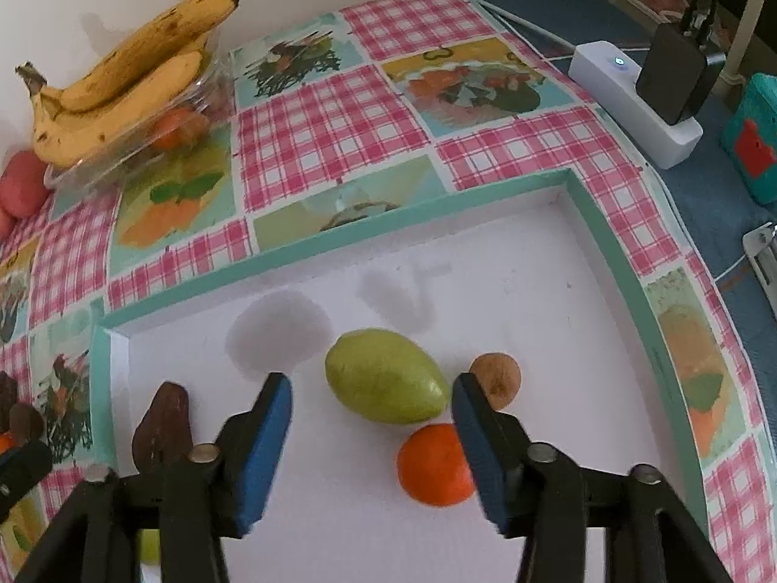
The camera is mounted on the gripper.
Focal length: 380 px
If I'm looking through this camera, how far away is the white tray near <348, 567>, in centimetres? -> 14.3 cm
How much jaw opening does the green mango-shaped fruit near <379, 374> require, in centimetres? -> 3.6 cm
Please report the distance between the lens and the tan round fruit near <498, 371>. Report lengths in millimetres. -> 148 mm
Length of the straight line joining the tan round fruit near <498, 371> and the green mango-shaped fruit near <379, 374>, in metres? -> 0.050 m
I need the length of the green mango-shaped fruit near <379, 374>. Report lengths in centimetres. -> 5.3 cm
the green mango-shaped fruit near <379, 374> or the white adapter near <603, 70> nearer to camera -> The green mango-shaped fruit
